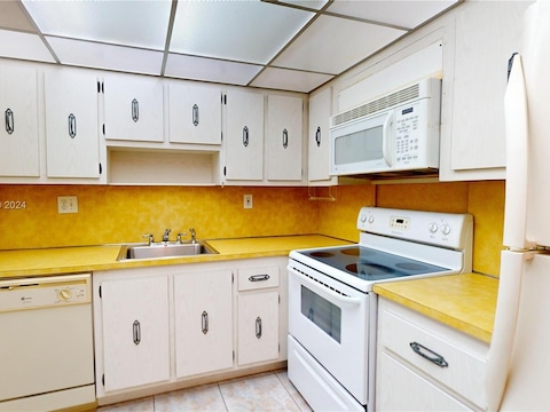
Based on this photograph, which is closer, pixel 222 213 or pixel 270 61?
pixel 270 61

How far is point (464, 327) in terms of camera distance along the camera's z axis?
1026mm

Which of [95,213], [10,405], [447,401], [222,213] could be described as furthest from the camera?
[222,213]

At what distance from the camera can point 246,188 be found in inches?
102

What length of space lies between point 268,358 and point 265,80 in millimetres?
1932

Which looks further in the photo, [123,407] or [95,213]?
[95,213]

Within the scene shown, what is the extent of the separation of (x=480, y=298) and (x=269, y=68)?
5.34 ft

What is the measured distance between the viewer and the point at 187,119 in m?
2.04

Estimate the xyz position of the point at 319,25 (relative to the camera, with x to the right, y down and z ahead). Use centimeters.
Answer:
(20, -86, 147)

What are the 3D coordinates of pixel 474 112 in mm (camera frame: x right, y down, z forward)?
(805, -381, 1322)

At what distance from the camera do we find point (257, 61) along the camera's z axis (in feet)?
5.97

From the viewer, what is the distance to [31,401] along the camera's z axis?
1529 millimetres

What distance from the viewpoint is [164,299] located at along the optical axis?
179cm

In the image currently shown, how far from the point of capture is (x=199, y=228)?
2.42 m

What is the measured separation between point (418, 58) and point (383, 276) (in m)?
1.08

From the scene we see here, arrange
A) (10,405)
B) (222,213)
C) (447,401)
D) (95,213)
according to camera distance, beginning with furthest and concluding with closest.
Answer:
(222,213) > (95,213) > (10,405) > (447,401)

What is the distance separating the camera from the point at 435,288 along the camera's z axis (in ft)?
4.42

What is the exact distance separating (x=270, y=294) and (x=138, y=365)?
926 millimetres

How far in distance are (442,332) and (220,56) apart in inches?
67.0

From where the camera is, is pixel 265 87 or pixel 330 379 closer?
pixel 330 379

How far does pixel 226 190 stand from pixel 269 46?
3.94 ft

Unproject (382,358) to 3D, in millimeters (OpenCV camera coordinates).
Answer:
(453, 659, 1359)

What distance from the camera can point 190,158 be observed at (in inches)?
92.9
